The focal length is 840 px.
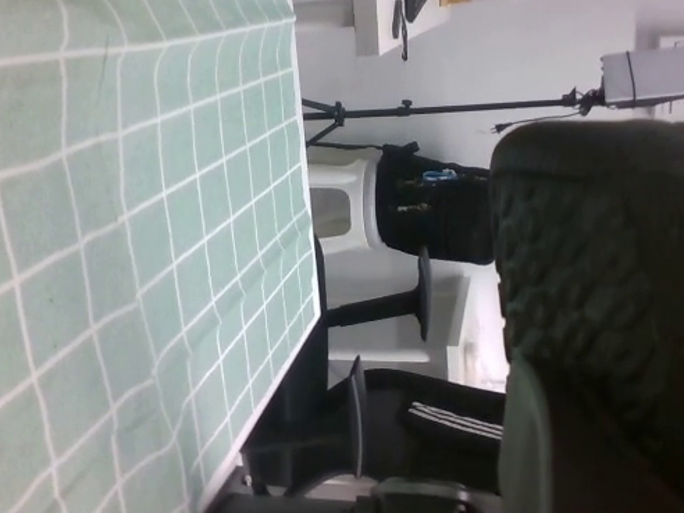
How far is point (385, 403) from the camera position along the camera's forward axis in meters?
1.50

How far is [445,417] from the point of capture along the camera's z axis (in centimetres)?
145.9

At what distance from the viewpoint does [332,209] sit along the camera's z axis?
239.3cm

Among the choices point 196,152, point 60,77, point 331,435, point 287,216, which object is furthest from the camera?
point 331,435

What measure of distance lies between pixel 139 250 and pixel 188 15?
0.461 ft

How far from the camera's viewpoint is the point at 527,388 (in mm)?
105

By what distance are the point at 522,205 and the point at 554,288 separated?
15 mm

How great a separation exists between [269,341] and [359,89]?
182.0cm

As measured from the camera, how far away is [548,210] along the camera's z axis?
12.2 centimetres

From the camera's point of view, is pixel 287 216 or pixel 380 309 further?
pixel 380 309

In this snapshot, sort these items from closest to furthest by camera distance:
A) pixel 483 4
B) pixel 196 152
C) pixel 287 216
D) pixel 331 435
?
pixel 196 152 → pixel 287 216 → pixel 331 435 → pixel 483 4

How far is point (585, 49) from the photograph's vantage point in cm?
221.7

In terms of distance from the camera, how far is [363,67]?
2.32 metres

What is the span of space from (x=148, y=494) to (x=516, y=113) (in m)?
2.05

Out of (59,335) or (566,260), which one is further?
(59,335)

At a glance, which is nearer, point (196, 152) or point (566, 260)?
point (566, 260)

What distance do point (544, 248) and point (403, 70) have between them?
2246 millimetres

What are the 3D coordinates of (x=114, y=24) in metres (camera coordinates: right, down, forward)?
(-0.102, -0.104, 0.373)

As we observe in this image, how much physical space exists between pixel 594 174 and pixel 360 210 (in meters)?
2.22

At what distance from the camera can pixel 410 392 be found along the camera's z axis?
1523 millimetres

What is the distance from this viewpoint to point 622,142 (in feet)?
0.39

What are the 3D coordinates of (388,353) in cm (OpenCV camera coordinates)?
(12.0, 25.3, 218.7)

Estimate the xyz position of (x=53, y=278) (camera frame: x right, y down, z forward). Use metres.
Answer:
(-0.115, 0.009, 0.329)
